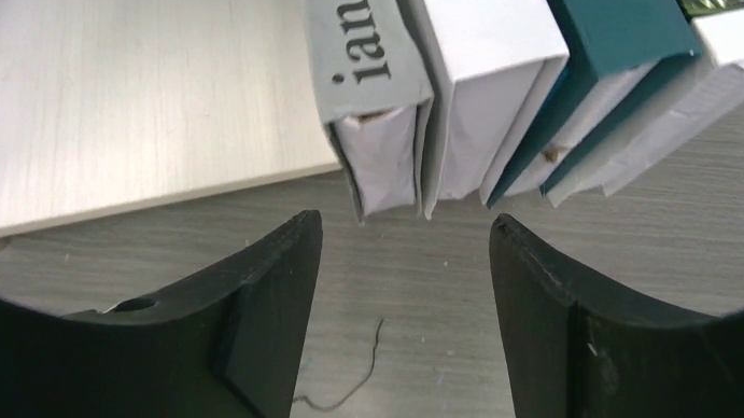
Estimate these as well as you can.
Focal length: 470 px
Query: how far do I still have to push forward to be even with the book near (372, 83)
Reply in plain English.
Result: The fingertips would come level with the book near (372, 83) after a forward move of 47 mm.
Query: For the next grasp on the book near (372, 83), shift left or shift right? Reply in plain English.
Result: From the hand's current position, the book near (372, 83) is to the left.
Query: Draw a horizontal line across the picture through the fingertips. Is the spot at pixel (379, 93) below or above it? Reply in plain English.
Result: In the picture, the spot at pixel (379, 93) is above the fingertips.
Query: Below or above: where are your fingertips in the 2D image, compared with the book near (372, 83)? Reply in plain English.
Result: In the 2D image, the fingertips are below the book near (372, 83).
